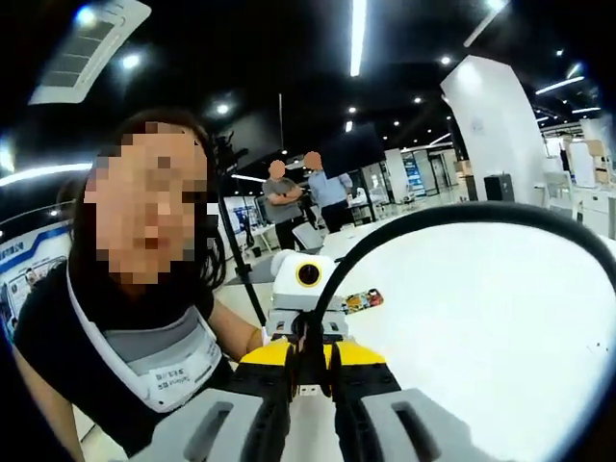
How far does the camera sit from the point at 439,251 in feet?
2.178

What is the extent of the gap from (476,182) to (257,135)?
3180 millimetres

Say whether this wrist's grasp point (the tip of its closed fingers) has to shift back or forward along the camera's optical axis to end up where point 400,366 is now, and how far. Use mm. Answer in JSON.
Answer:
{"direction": "forward", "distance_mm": 148}

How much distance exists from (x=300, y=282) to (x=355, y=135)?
77.47 inches

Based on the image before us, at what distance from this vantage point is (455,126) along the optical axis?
2.362m

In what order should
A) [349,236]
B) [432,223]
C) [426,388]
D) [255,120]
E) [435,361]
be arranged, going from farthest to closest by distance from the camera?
[349,236], [255,120], [435,361], [426,388], [432,223]

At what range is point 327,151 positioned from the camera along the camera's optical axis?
1918 mm

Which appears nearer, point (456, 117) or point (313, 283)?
point (313, 283)

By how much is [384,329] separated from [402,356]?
0.307 ft

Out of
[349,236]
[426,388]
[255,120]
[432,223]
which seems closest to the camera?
[432,223]

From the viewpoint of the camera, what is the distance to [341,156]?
1874 millimetres

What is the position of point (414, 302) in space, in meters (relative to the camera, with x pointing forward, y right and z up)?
(0.440, 0.254, -0.142)

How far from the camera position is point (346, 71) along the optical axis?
2.207 meters

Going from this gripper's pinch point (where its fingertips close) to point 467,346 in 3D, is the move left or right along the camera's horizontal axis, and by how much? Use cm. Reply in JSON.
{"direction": "right", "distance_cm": 26.0}

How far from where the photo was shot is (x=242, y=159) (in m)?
0.794

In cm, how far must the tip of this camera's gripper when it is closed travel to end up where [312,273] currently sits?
12.2

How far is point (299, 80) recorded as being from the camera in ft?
7.586

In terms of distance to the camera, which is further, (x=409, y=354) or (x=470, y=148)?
(x=470, y=148)

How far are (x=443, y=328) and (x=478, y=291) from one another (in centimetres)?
16.4

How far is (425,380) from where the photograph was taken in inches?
8.80

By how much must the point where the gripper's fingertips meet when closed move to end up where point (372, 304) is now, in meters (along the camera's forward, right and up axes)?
(0.371, 0.148, -0.100)

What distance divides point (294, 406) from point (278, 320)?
0.594ft

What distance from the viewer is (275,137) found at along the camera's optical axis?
2.398 ft

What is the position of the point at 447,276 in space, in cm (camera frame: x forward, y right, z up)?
(48.6, 39.1, -9.1)

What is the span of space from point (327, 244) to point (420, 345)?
1027 mm

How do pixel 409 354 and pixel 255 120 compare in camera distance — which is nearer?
pixel 409 354

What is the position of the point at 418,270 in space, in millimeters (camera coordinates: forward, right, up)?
(588, 346, -84)
